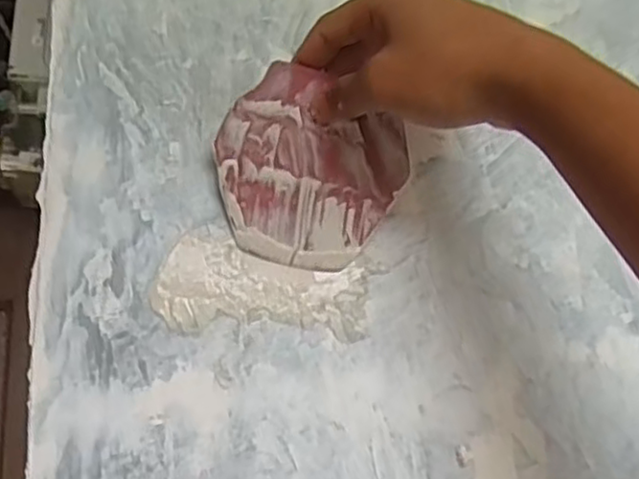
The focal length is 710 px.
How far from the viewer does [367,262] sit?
0.39 meters

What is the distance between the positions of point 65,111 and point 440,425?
0.851ft

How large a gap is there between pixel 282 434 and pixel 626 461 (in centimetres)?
17.9

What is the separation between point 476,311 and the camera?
0.39 metres

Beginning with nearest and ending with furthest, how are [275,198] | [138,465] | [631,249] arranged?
[631,249] → [138,465] → [275,198]

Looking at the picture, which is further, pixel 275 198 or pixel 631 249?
pixel 275 198

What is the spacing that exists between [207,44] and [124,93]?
5.6cm

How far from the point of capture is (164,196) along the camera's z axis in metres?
0.38

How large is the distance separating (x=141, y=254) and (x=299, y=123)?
0.11 metres

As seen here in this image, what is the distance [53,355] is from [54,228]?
66 millimetres

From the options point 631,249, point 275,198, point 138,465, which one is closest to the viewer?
point 631,249

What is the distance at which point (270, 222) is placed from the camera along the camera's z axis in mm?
376

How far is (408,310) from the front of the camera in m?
0.38

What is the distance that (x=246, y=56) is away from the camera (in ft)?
1.34

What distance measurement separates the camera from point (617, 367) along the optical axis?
38.7 cm

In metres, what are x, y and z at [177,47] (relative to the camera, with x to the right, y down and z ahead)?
(-0.081, -0.109, 0.403)

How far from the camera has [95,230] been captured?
369 mm

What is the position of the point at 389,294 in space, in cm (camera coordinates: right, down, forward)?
(3.7, 2.9, 38.2)

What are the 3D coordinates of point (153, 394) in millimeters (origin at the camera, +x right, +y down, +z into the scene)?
(-82, 77, 352)

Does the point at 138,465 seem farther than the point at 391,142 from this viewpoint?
No

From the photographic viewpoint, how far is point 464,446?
36.5 cm

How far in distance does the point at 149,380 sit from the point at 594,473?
0.23 m

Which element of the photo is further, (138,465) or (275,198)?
(275,198)
